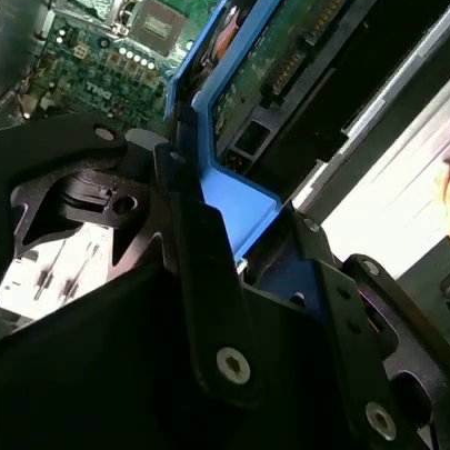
(1) To grasp the processor chip at x=159, y=25, what opening width is needed? In meters, please.
Solution: Somewhere near 0.041m.
